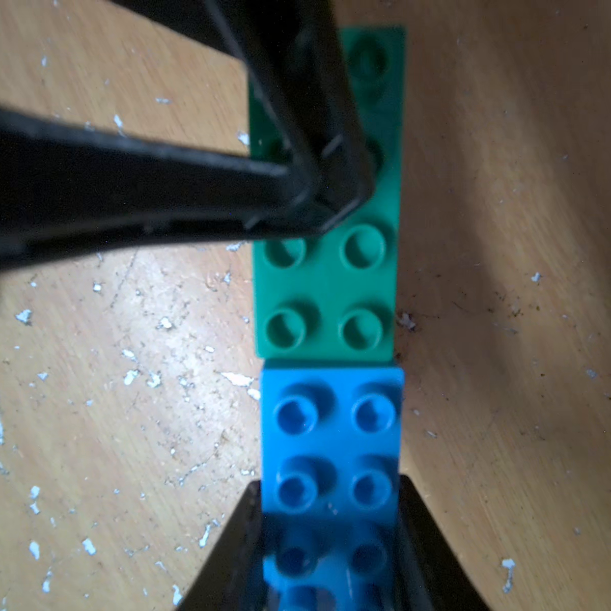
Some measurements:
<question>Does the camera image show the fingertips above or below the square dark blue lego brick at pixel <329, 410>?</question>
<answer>below</answer>
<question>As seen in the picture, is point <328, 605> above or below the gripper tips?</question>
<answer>below</answer>
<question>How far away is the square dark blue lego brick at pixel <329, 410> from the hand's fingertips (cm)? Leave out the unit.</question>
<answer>4.0</answer>
